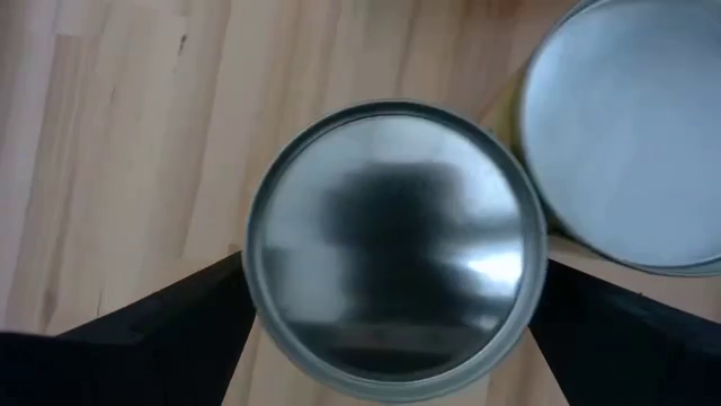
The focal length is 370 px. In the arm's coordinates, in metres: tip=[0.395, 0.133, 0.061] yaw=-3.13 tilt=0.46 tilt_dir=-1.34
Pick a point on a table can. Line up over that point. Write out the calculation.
Table can: pixel (393, 243)
Where the gripper would land: (396, 270)
Error right in the image: about 0.000 m
Error up in the image: about 0.008 m
Image right, in the arm's axes = (cos(yaw), sin(yaw)) = (cos(-3.13), sin(-3.13)) = (-1.000, -0.012)
Image up, in the arm's axes = (-sin(yaw), cos(yaw)) = (0.012, -1.000)
Move = error right * image right + error up * image up = 0.000 * (-1.000, -0.012) + 0.008 * (0.012, -1.000) = (0.000, -0.008) m
New position = tip + move = (0.395, 0.133) + (0.000, -0.008) = (0.395, 0.125) m
Distance to move = sqrt(0.000^2 + (-0.008)^2) = 0.008 m
Lined up before moving (within 0.02 m)? 0.008 < 0.02, so yes
